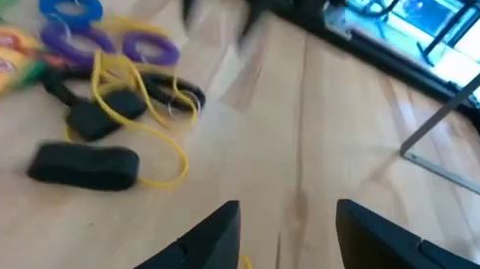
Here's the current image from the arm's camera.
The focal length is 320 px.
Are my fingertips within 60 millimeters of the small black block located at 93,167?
no
